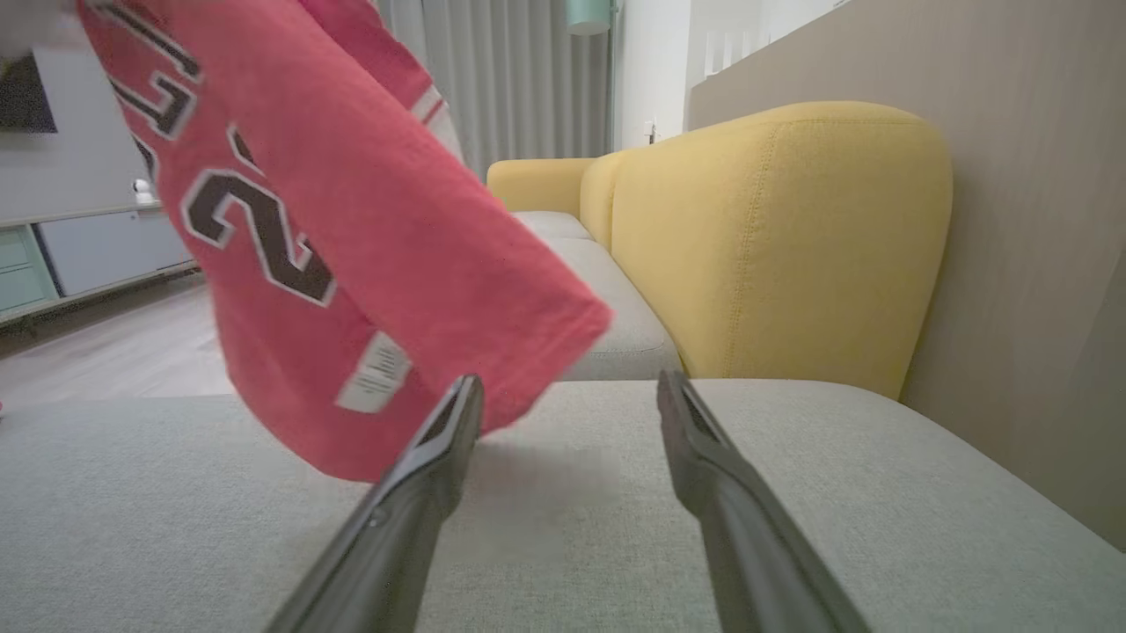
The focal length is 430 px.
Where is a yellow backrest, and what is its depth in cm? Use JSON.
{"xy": [779, 218], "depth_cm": 54.7}
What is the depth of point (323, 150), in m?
0.195
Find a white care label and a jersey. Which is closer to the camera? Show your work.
White care label: at (376, 379), depth ≈ 25.0 cm
Jersey: at (389, 288), depth ≈ 21.4 cm
Comparison: 21.4 < 25.0
Closer: jersey
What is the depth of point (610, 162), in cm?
176.6
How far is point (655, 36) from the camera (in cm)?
208.3
